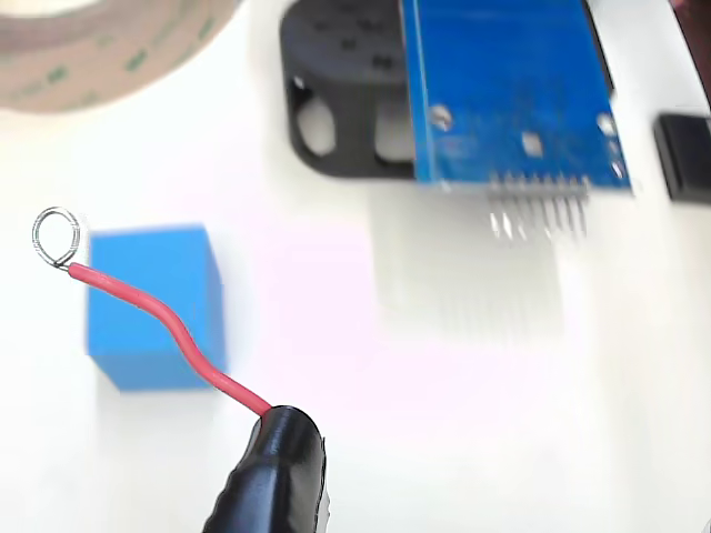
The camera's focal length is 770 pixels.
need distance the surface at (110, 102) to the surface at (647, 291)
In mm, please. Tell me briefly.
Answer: Just about 297 millimeters.
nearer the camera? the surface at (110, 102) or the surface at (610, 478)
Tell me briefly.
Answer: The surface at (610, 478).
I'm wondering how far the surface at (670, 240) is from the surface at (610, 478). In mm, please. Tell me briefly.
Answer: roughly 127 millimeters
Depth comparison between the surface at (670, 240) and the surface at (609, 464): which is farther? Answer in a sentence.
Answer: My answer is the surface at (670, 240).
